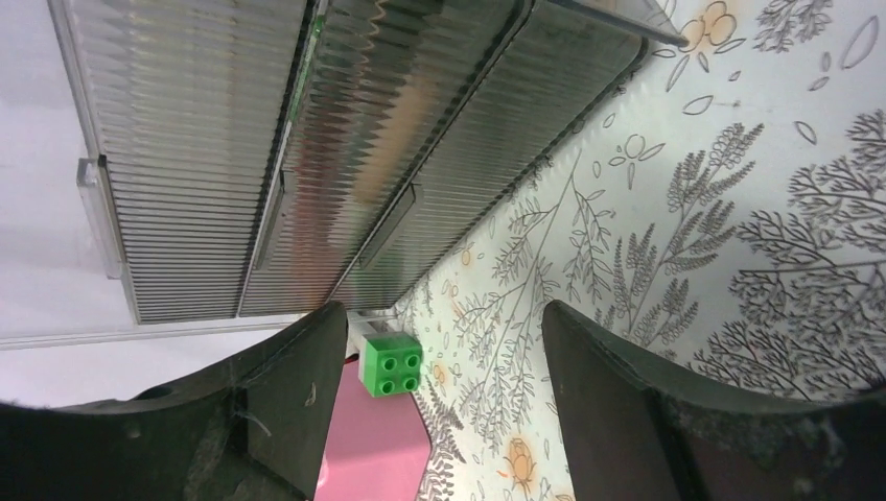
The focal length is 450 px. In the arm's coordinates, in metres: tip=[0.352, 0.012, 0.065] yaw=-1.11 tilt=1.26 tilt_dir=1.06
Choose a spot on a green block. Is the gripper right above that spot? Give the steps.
Green block: at (392, 354)
Spot straight below the gripper: (580, 303)
Error right in the image ≈ -0.139 m
Error up in the image ≈ -0.041 m
Image right, in the arm's axes = (cos(yaw), sin(yaw)) = (cos(-1.11), sin(-1.11)) = (0.445, -0.896)
Image up, in the arm's axes = (-sin(yaw), cos(yaw)) = (0.896, 0.445)
Move = error right × image right + error up × image up = -0.139 × (0.445, -0.896) + (-0.041) × (0.896, 0.445) = (-0.099, 0.106) m
New position = tip + move = (0.352, 0.012) + (-0.099, 0.106) = (0.253, 0.118) m
Distance to move = √((-0.099)² + 0.106²) = 0.145 m
Lined up (within 0.02 m)? 0.145 ≥ 0.02, so no
